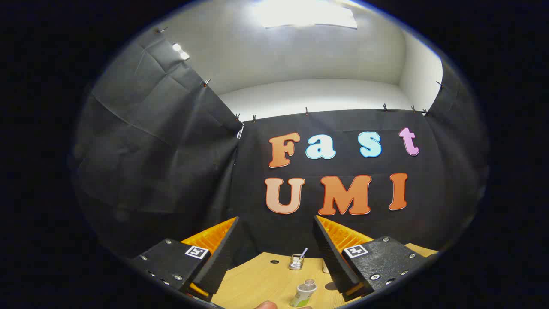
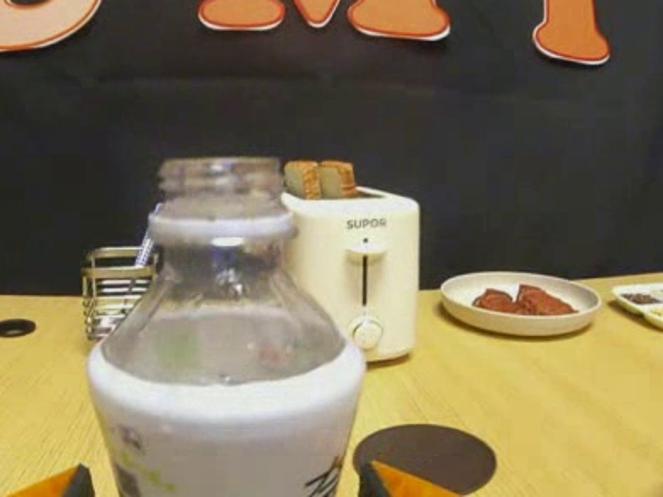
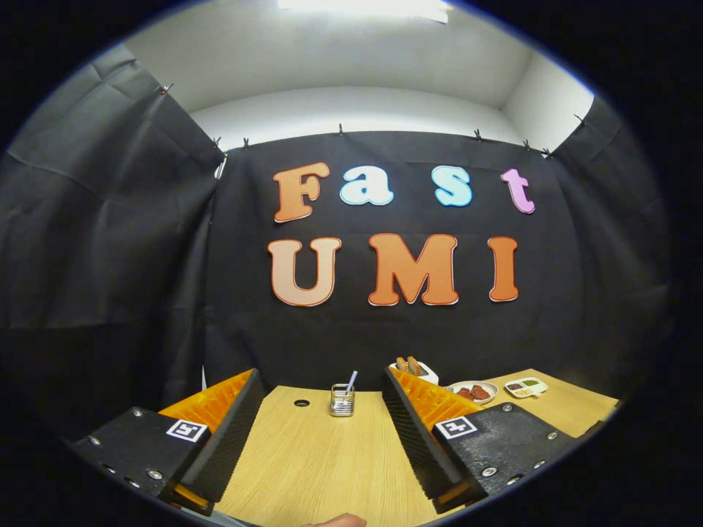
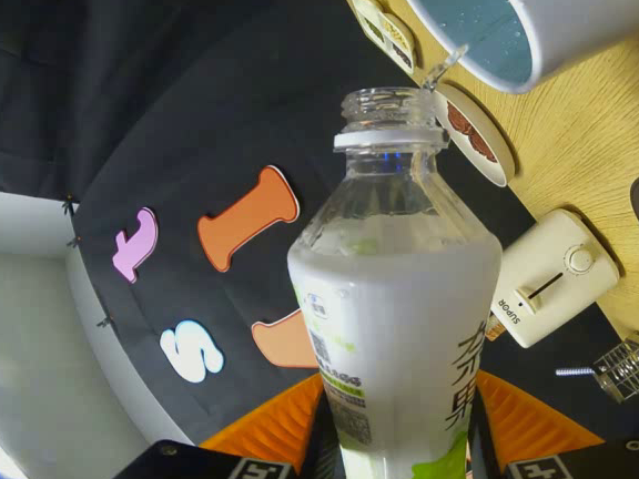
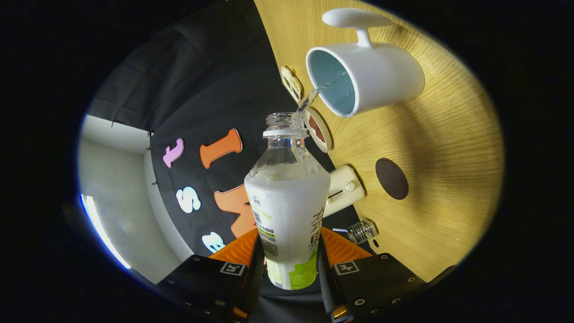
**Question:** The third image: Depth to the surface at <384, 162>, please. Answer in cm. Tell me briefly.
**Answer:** Close to 100 centimetres.

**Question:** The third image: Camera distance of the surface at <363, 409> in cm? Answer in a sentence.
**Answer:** The depth is 56 centimetres.

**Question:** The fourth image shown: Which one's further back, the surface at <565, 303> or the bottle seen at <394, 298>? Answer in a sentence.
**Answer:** The surface at <565, 303> is the more distant one.

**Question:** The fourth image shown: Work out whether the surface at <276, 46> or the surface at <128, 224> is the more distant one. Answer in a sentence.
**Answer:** The surface at <128, 224> is more distant.

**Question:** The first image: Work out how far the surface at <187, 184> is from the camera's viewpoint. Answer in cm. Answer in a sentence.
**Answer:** That's 70 centimetres.

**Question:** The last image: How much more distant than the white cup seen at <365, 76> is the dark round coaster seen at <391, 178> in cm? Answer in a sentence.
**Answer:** It's 15 centimetres farther away.

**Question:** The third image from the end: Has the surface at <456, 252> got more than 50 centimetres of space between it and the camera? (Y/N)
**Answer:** Y

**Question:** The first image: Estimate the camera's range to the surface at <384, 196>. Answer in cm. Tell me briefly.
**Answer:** Roughly 69 centimetres from the viewpoint.

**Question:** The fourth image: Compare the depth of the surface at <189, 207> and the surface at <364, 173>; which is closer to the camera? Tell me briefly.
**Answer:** Closer: the surface at <364, 173>

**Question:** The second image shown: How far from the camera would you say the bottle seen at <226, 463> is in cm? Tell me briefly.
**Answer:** Estimated at 10 centimetres.

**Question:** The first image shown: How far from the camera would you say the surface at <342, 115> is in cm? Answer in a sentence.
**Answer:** I'd say 108 centimetres.

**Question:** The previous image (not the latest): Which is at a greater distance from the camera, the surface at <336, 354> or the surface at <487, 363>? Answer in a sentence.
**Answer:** The surface at <487, 363> is further away.

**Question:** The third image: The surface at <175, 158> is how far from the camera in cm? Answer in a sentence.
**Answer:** I'd estimate 69 centimetres.

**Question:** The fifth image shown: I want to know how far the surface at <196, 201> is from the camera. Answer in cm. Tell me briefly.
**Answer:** 77 centimetres or so.

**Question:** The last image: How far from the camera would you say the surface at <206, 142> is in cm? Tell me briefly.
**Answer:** About 79 centimetres.

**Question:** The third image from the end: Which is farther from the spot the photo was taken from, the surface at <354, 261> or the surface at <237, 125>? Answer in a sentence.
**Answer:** The surface at <237, 125> lies farther out.

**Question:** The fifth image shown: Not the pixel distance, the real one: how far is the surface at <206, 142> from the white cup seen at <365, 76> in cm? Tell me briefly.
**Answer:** Around 93 centimetres.

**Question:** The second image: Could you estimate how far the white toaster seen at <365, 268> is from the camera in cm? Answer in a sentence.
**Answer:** Its depth is about 43 centimetres.

